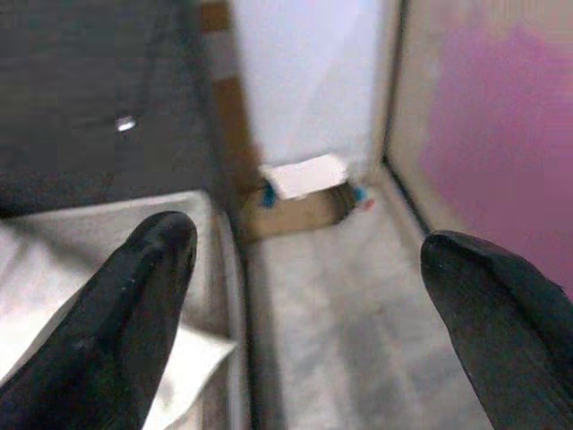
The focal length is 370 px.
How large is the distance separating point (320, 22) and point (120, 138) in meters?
0.60

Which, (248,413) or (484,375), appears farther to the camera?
(248,413)

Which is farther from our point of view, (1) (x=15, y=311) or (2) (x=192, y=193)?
(2) (x=192, y=193)

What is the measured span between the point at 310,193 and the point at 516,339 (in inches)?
41.82

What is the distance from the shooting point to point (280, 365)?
85.6cm

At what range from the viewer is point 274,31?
91.3 cm

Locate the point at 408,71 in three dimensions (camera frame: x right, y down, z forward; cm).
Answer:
(30.0, -35.7, 89.4)

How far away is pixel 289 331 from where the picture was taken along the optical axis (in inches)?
35.77

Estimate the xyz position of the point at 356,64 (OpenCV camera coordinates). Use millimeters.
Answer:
(194, -419, 1007)

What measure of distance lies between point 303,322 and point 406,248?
37.3 centimetres

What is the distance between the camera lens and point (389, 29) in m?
0.92

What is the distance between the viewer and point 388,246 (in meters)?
1.06

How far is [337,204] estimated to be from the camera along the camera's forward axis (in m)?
1.12

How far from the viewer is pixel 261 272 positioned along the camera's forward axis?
1.03 meters

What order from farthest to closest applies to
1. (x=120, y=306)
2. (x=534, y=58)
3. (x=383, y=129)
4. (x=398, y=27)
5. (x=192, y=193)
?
(x=383, y=129), (x=398, y=27), (x=192, y=193), (x=534, y=58), (x=120, y=306)

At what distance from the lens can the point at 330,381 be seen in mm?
824

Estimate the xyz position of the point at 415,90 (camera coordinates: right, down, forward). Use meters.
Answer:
(0.310, -0.304, 0.874)

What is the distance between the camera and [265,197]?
1113 millimetres

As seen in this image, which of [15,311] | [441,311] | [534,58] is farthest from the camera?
[534,58]

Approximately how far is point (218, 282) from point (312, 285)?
45.6 centimetres

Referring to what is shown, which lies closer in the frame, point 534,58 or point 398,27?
point 534,58

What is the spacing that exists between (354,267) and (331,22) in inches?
25.40

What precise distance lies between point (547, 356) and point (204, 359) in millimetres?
402
